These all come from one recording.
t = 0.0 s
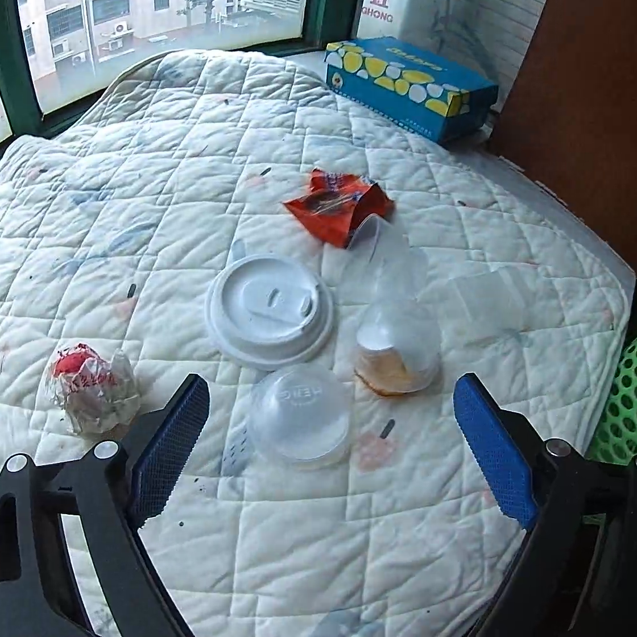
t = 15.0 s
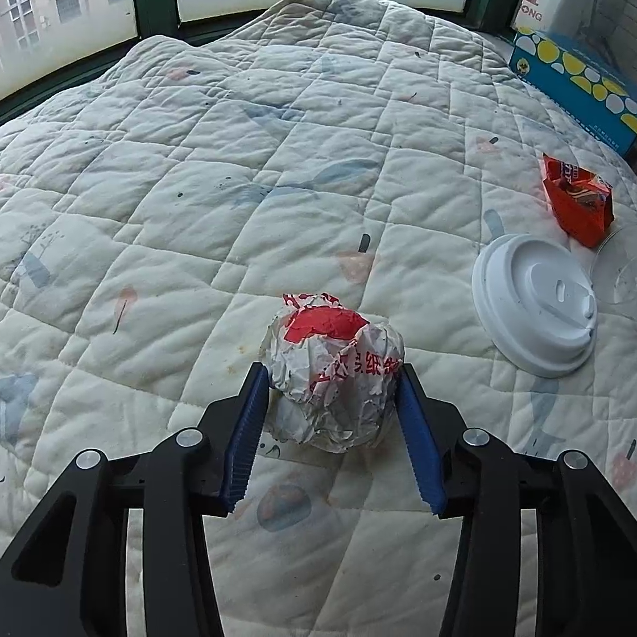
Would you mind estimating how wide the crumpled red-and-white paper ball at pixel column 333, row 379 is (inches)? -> 1.9 in
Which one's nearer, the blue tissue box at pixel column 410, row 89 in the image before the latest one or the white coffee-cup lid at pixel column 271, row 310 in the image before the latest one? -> The white coffee-cup lid
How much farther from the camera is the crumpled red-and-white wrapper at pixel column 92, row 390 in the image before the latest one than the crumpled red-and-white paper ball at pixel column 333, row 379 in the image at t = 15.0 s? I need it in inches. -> 2.4 in
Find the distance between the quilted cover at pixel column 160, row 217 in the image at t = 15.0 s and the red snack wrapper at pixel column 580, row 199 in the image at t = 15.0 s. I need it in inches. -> 11.7 in
